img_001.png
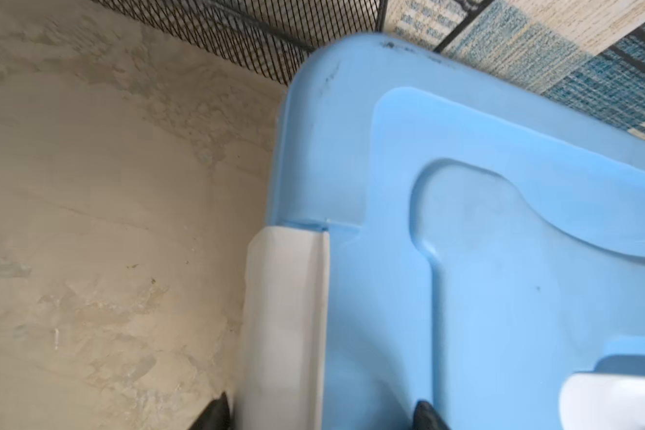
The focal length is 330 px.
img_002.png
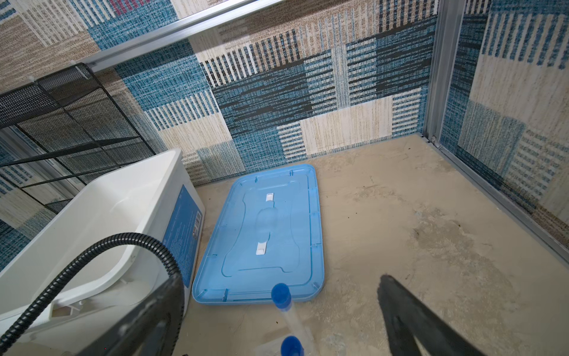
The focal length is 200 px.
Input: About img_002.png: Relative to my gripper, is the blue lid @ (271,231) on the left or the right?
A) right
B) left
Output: B
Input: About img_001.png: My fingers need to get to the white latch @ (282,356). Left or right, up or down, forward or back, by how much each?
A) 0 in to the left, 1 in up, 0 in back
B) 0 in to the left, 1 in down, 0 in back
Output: A
